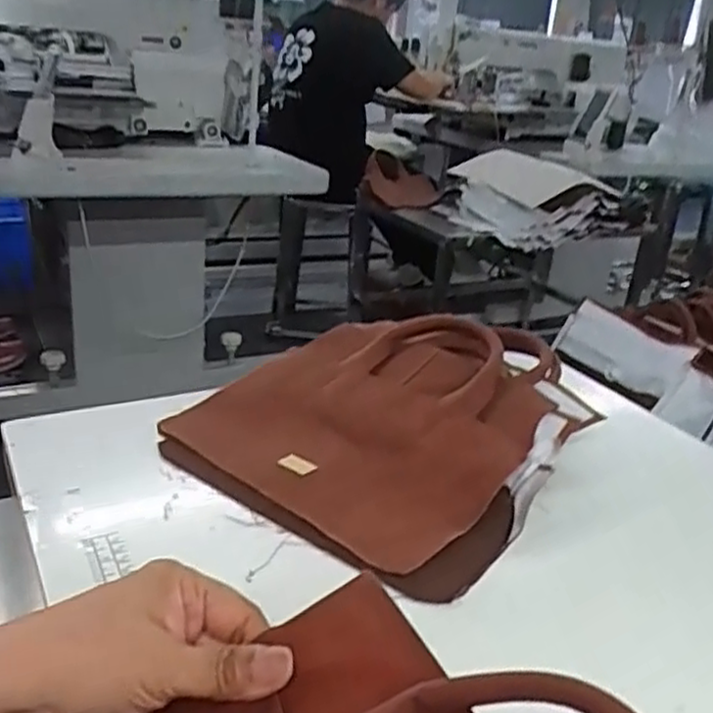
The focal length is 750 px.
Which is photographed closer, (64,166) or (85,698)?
(85,698)

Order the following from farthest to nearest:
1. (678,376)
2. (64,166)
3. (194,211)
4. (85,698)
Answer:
(194,211) > (64,166) > (678,376) > (85,698)

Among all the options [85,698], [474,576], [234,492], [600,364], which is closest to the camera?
[85,698]

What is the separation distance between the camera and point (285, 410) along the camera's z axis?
1.955ft

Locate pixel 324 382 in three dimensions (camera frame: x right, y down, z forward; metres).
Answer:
(-0.026, 0.022, 0.619)

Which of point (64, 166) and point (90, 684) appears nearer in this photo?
point (90, 684)

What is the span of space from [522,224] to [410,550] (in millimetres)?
1770

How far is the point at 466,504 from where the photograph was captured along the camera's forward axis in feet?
1.677

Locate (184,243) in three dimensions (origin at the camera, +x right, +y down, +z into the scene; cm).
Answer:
(-45.0, -29.6, 195.5)

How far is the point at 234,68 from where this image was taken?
1.870 meters

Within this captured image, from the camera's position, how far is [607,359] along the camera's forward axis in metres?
1.218

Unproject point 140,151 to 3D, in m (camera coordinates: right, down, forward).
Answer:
(-0.549, -0.522, 1.901)

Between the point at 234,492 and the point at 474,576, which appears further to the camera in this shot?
the point at 234,492

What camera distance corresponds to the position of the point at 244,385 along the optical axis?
635 millimetres

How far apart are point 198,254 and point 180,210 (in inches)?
8.45

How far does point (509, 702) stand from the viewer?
0.277m

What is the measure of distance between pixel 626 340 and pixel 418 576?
866 millimetres

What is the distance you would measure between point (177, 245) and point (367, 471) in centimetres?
154.4

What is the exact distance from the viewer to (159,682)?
11.87 inches

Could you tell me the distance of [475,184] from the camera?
226.0cm

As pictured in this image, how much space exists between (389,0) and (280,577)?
8.255 feet

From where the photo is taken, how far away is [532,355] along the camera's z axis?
70.2cm

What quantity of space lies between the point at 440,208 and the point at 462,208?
0.276 ft
